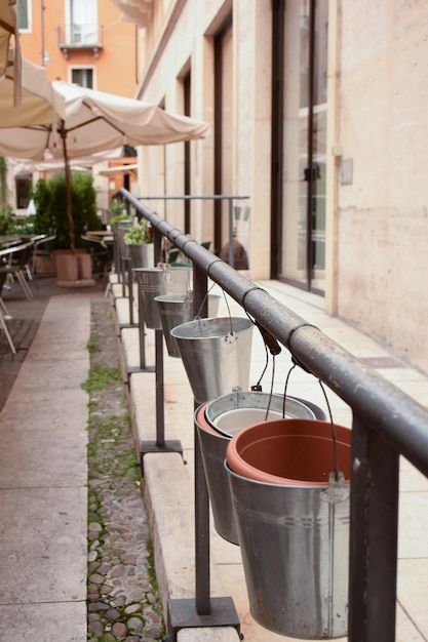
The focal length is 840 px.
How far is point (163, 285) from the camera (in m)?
3.430
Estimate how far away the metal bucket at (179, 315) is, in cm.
274.2
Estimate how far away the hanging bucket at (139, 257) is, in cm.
516.0
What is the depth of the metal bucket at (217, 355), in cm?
205.5
